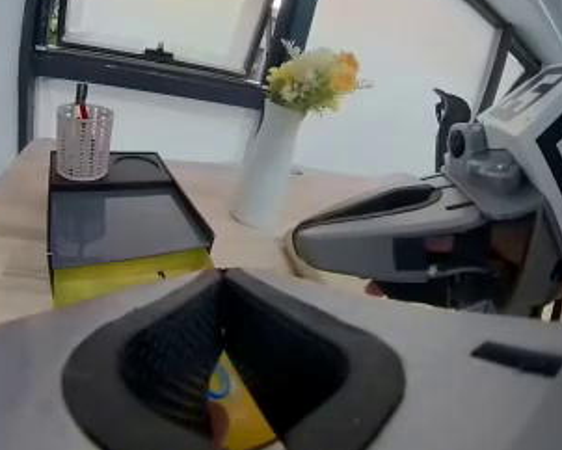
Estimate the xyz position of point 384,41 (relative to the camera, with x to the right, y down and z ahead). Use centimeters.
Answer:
(54.0, -82.7, 115.3)

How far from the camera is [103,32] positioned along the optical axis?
730 mm

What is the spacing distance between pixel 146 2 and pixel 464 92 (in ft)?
6.50

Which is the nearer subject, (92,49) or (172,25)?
(92,49)

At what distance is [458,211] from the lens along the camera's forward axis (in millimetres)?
144

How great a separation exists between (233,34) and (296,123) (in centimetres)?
80.4

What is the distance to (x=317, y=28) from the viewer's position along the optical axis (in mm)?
972

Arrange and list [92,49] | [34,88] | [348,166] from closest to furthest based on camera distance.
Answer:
[34,88] < [92,49] < [348,166]

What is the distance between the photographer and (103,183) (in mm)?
364

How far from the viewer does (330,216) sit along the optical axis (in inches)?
7.47

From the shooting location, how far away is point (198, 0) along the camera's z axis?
80.0cm

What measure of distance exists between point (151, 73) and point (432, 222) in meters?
0.93

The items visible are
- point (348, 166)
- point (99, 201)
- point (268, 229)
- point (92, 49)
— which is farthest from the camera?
point (348, 166)

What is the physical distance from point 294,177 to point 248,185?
1.031 ft

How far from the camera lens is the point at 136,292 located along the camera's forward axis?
0.09 metres

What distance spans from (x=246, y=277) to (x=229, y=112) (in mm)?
1017

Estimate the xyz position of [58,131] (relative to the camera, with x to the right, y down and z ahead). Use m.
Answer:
(-0.308, -0.114, 0.298)

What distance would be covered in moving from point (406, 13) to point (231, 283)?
1.58 metres

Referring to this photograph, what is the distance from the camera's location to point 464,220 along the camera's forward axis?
136mm

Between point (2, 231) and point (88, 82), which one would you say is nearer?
point (2, 231)

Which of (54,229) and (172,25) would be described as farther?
(172,25)

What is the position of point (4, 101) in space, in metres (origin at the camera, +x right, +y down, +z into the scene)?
(-0.766, -0.294, 0.493)

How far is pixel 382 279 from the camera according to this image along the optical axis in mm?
161
